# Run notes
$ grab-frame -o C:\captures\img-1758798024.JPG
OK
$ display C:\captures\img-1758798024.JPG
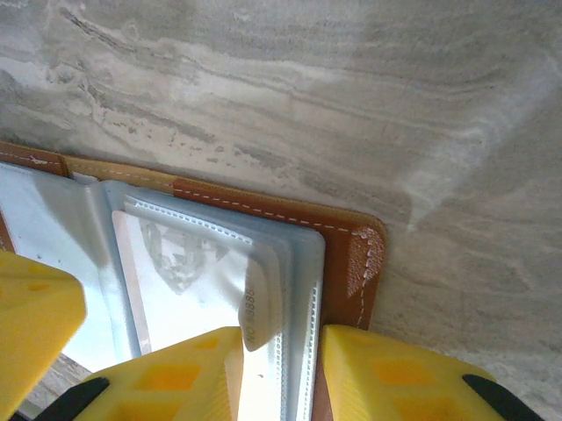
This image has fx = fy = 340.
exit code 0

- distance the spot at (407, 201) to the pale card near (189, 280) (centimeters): 6.3
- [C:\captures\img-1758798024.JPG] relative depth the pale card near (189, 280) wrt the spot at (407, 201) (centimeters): 2.7
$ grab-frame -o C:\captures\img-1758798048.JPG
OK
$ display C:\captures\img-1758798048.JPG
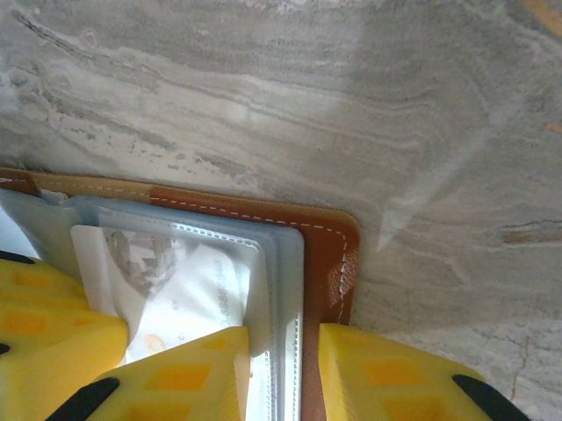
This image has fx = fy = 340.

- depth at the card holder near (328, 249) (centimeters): 8.1
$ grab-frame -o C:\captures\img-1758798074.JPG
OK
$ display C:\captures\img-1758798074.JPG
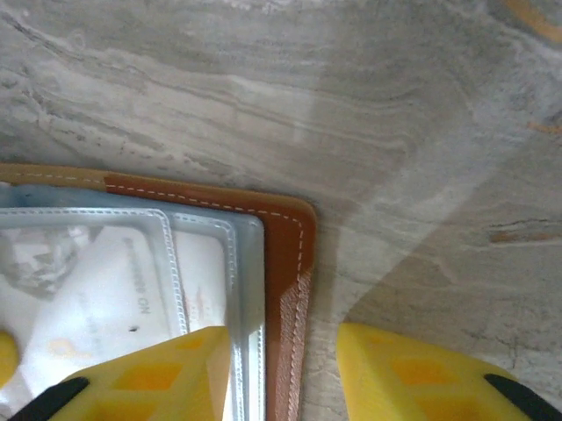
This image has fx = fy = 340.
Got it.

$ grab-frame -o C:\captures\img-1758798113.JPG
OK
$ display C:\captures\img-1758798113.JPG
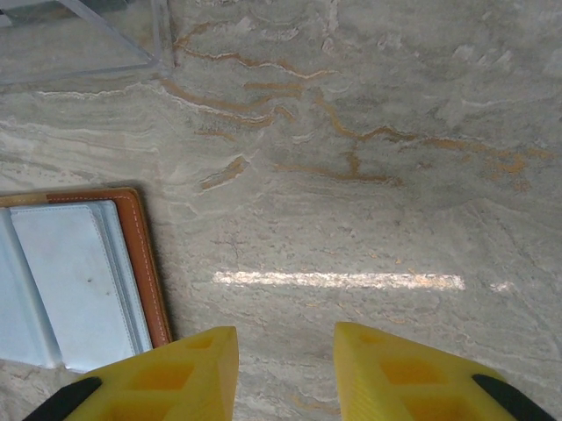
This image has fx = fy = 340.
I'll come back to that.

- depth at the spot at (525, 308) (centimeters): 12.2
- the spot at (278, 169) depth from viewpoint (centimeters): 13.4
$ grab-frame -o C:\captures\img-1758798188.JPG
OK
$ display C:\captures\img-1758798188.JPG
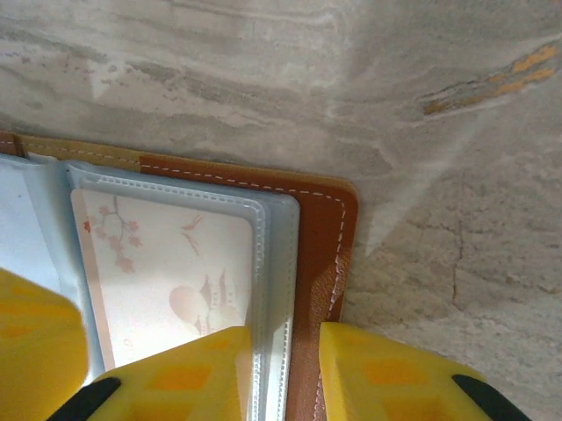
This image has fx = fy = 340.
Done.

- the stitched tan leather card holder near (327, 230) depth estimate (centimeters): 8.2
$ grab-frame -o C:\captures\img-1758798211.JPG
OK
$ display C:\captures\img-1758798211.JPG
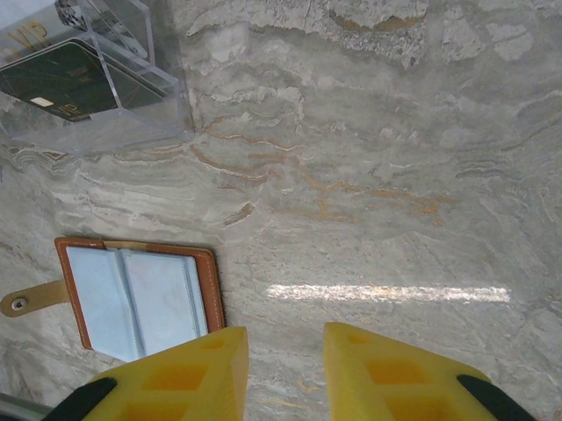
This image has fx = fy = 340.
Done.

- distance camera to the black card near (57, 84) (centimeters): 18.2
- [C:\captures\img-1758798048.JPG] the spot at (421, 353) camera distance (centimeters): 7.1
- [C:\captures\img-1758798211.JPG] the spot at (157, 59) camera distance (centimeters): 19.4
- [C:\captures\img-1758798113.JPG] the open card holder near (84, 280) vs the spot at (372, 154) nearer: spot at (372, 154)
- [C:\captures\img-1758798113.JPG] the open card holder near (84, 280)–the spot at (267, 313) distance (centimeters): 9.4
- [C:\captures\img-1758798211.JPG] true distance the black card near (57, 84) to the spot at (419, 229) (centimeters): 20.1
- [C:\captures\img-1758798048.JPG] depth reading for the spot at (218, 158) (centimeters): 8.5
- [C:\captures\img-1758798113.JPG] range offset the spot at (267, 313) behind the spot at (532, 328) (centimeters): 3.3
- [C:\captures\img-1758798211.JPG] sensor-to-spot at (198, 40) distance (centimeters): 18.3
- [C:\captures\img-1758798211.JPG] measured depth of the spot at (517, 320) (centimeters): 15.1
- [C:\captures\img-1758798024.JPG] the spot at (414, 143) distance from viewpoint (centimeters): 6.6
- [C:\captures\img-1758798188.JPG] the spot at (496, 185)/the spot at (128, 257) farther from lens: spot at (128, 257)
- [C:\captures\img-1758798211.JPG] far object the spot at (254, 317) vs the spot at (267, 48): spot at (254, 317)
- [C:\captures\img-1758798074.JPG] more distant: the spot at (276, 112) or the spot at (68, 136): spot at (68, 136)
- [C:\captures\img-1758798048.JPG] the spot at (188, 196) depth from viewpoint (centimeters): 9.1
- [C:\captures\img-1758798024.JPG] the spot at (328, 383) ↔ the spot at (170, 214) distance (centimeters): 6.1
